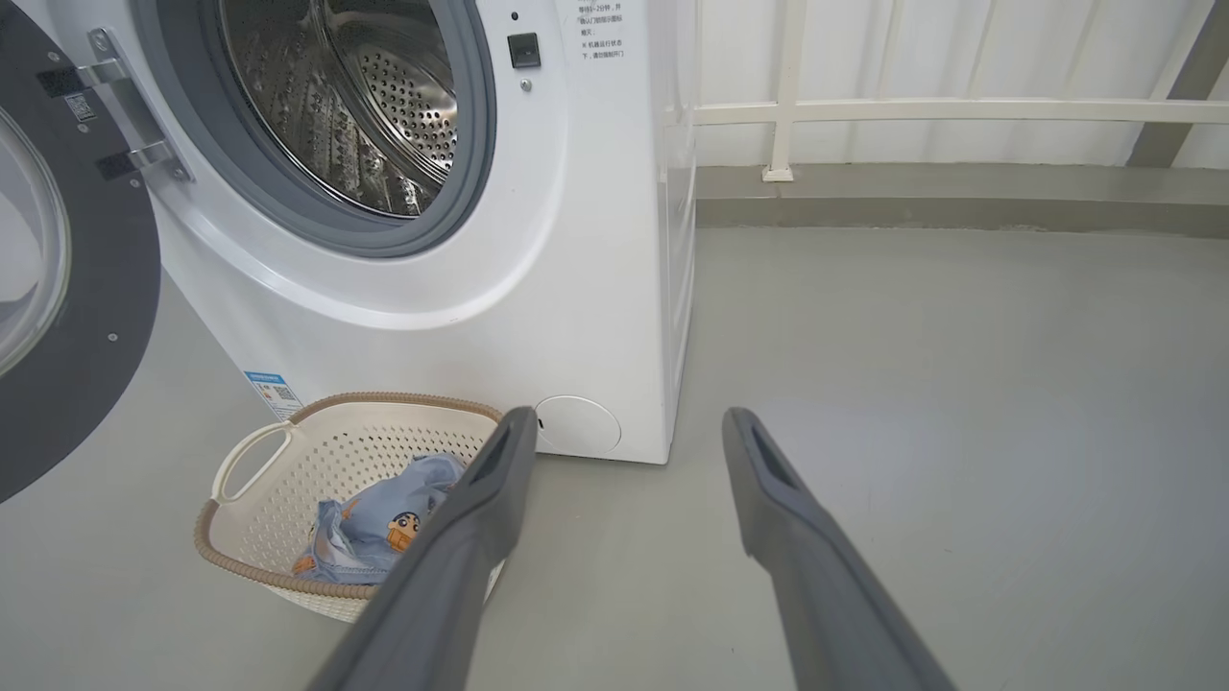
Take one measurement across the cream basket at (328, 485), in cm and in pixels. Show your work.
Physical span: about 22.4 cm
Opposite edges: (258, 582), (397, 393)
Span in pixels = sqrt((397 - 258)^2 + (582 - 393)^2) = 235 px
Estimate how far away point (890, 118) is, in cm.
97.3
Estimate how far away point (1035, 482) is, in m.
0.51
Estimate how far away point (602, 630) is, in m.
0.44
